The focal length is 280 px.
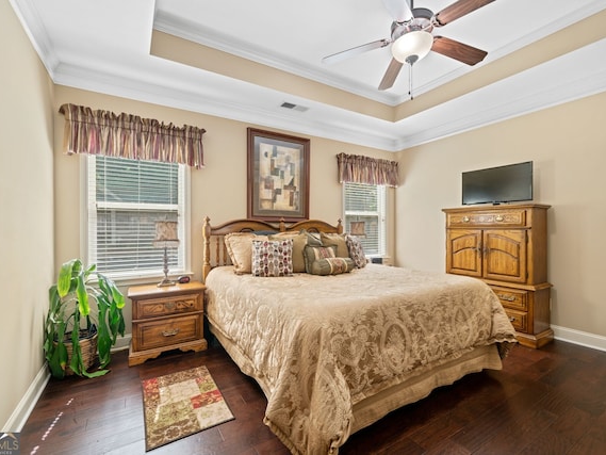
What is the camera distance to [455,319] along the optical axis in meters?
2.18

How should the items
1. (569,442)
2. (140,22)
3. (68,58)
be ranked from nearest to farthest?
(569,442) < (140,22) < (68,58)

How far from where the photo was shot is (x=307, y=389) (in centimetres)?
150

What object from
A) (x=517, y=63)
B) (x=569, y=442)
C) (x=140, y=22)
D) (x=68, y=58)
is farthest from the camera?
(x=517, y=63)

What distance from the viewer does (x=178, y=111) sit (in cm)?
323

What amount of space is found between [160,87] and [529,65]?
386 cm

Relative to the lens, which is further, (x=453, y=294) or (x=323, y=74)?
(x=323, y=74)

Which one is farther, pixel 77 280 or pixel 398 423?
pixel 77 280

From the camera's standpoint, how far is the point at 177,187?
10.7 feet

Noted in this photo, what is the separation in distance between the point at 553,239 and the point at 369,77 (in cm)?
291

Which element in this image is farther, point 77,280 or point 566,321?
point 566,321

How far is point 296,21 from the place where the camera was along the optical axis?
263cm

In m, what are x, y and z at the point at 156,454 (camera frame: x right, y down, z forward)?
(-0.80, 1.23, 1.52)

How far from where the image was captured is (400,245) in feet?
16.8

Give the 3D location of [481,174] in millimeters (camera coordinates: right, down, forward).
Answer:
(2342, -700, 3836)

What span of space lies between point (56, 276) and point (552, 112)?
18.3 feet

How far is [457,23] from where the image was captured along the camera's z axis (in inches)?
107

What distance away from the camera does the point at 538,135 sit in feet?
11.5

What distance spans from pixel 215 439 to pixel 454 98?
164 inches

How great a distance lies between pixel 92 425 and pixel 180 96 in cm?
311

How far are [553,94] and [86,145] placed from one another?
16.5ft

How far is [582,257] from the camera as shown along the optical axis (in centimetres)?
320

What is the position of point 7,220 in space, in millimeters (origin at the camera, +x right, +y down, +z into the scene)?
(-1772, -45, 1642)
